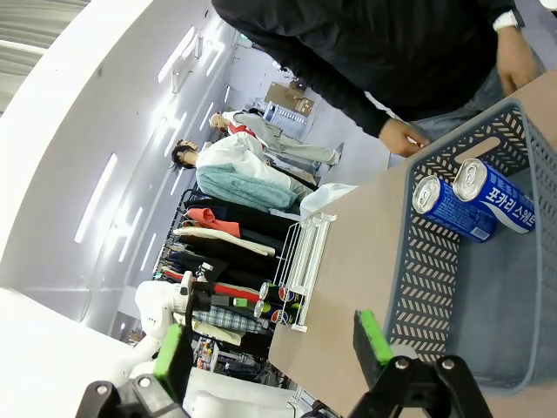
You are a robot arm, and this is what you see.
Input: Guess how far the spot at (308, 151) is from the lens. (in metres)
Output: 3.403
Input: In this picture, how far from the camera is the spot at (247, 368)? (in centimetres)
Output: 334.2
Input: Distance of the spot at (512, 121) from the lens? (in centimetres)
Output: 31.5
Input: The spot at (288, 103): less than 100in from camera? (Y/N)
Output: N
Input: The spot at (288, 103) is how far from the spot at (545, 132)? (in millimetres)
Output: 5250
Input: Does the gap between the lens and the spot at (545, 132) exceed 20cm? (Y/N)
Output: Y
